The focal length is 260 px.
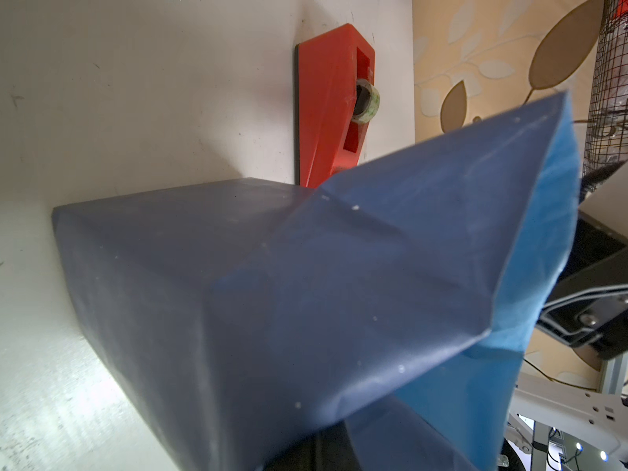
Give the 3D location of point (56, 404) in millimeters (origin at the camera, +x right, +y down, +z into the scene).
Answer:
(-138, 85, 140)

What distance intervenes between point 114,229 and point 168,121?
0.096m

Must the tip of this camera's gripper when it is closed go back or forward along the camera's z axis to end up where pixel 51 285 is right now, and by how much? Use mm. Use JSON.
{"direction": "forward", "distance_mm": 40}

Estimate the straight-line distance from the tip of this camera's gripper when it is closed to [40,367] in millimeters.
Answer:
147

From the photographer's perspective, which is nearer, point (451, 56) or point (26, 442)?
point (26, 442)

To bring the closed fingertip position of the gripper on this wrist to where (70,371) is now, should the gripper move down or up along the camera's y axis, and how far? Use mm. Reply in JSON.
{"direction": "down", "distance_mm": 20}

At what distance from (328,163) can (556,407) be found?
0.484m

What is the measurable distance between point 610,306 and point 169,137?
30.2 cm

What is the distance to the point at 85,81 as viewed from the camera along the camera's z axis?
0.141 metres

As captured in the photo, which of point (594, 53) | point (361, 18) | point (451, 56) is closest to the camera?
point (361, 18)

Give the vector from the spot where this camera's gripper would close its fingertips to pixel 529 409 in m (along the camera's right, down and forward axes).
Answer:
(0.335, 0.203, 0.314)

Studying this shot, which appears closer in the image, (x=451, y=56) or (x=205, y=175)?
(x=205, y=175)

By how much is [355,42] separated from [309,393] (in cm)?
27.3

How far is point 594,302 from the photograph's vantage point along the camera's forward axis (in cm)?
16.7

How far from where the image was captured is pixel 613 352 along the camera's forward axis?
0.580 feet

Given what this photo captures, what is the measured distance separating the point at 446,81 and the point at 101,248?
0.746 m

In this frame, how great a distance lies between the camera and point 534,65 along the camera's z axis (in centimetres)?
54.3

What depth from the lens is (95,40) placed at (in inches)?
5.65

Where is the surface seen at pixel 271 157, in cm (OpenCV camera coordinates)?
(-4.1, -7.1, 25.6)

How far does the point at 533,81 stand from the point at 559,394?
558 mm

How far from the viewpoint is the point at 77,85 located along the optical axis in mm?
139

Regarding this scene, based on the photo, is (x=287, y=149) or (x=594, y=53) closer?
(x=287, y=149)

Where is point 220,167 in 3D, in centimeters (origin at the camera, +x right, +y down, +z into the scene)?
(-7.5, -5.2, 21.1)

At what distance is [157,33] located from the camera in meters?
0.168

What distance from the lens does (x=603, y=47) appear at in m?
0.443

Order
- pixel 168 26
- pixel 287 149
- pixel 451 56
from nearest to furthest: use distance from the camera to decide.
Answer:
pixel 168 26
pixel 287 149
pixel 451 56

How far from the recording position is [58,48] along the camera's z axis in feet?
0.433
